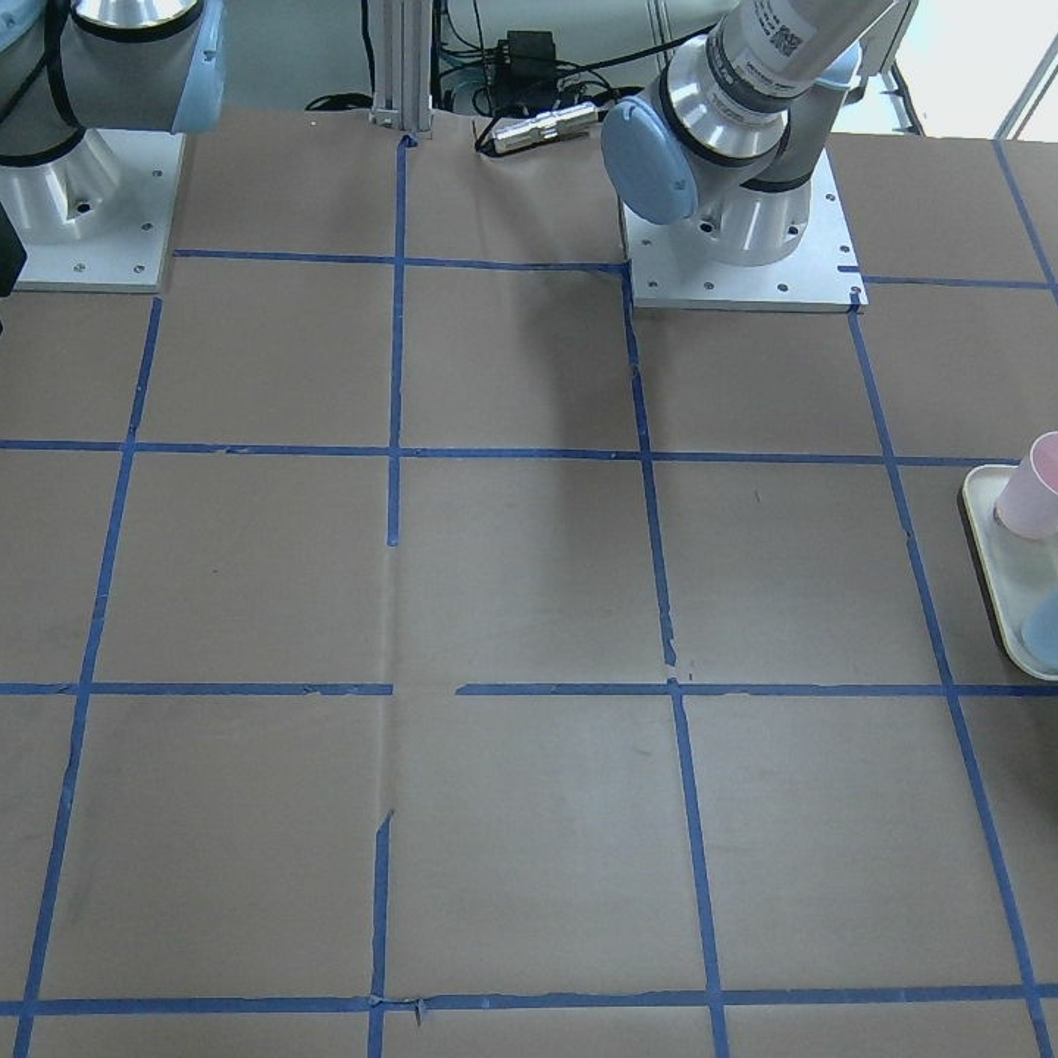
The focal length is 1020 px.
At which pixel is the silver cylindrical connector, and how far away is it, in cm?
(541, 127), 117.9 cm
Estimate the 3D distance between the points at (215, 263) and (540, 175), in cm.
37.4
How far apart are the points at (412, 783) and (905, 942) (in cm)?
39.2
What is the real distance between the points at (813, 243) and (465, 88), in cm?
138.3
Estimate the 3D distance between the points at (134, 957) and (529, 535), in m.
0.466
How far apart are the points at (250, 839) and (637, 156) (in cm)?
66.4
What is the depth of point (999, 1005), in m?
0.749
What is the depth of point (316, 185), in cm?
114.1
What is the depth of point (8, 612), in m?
0.869
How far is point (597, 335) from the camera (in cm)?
105.2
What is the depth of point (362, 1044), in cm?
71.9
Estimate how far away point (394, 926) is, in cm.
76.1
